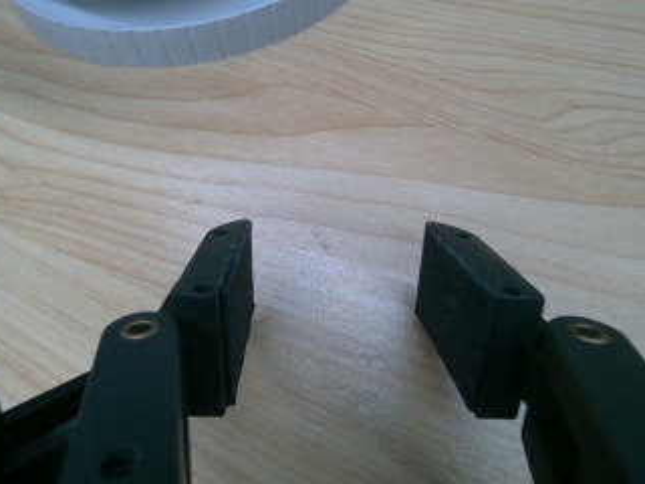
> Of pixel [545, 126] and pixel [442, 234], which has the smaller depth?
pixel [442, 234]
> Of pixel [371, 202] and pixel [385, 85], which has the smaller depth?
pixel [371, 202]
> Of pixel [496, 271] and the bowl at [178, 25], which has the smaller depth?
pixel [496, 271]
> Pixel [569, 196]: more than 20 cm from the lens or not? Answer yes or no.
no
> What's the z-distance of pixel [369, 134] from the camera? (Unit: cm)
14.2 cm
> Distance, the bowl at [178, 25] to pixel [442, 234]? (Unit: cm)
12.2 cm
> Using depth, how far is pixel [371, 202] from pixel [385, 85]? (Unit: cm)
5.0 cm
